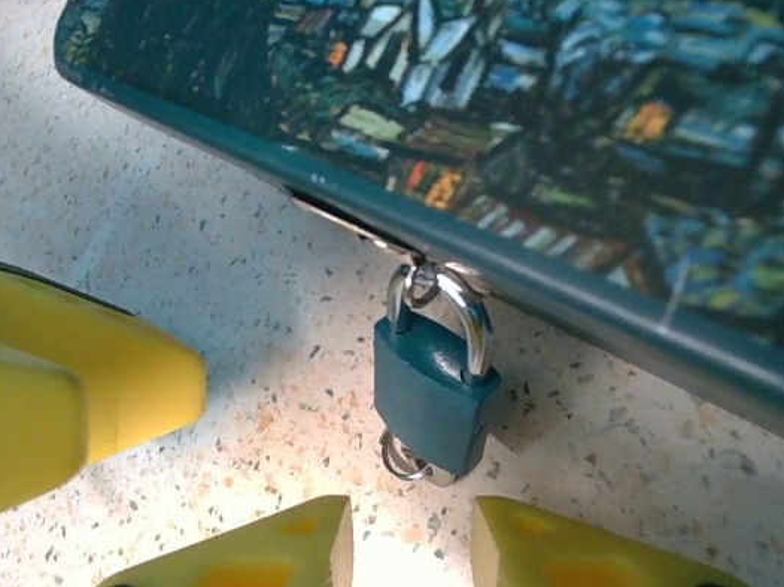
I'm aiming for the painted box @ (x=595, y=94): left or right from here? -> right
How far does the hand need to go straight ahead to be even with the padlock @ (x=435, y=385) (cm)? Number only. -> 1.2
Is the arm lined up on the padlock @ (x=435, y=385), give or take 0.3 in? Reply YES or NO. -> NO
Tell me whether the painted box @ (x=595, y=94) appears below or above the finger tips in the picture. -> above
